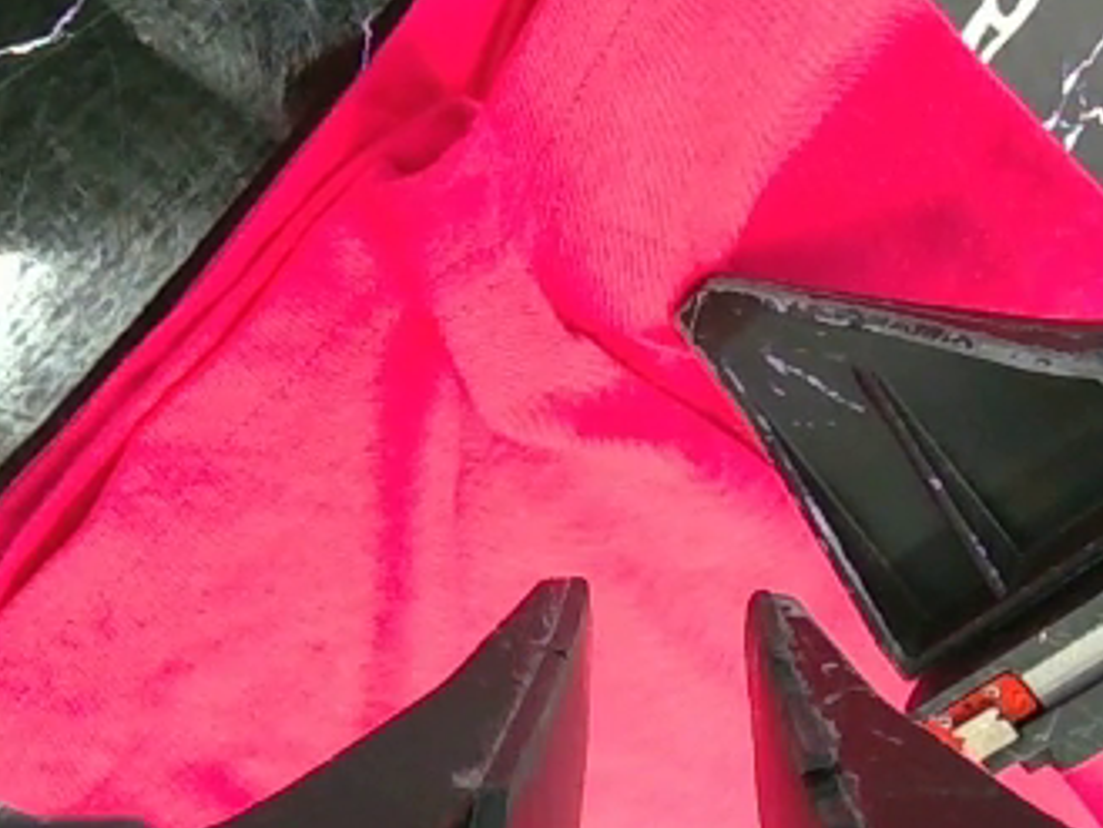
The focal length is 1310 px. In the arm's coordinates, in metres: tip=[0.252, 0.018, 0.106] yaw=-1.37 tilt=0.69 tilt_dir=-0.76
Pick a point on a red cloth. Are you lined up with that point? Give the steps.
Red cloth: pixel (424, 400)
Going straight down, the gripper lands at: (364, 331)
Error right in the picture ~ 0.009 m
Error up in the picture ~ -0.015 m
Picture right, in the arm's axes = (cos(yaw), sin(yaw)) = (cos(-1.37), sin(-1.37)) = (0.199, -0.980)
Picture up, in the arm's axes = (-sin(yaw), cos(yaw)) = (0.980, 0.199)
Move = error right * picture right + error up * picture up = 0.009 * (0.199, -0.980) + (-0.015) * (0.980, 0.199) = (-0.013, -0.012) m
New position = tip + move = (0.252, 0.018) + (-0.013, -0.012) = (0.239, 0.006) m
Distance to move = sqrt((-0.013)**2 + (-0.012)**2) = 0.018 m
Lined up (within 0.02 m)? 0.018 < 0.02, so yes
